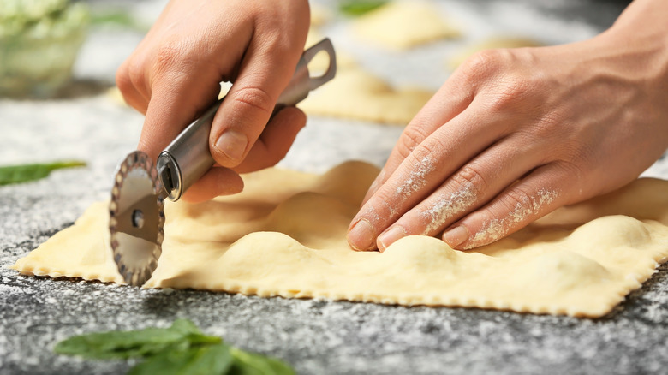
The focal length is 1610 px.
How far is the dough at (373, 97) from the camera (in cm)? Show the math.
Edge pixels: (311, 92), (423, 105)
Physical span ≈ 6.1 cm
Span in the image = √((423 - 311)² + (105 - 92)²) = 113 px
Depth = focal length × physical span / span in the image = 1610 × 6.1 / 113 = 86.9 cm
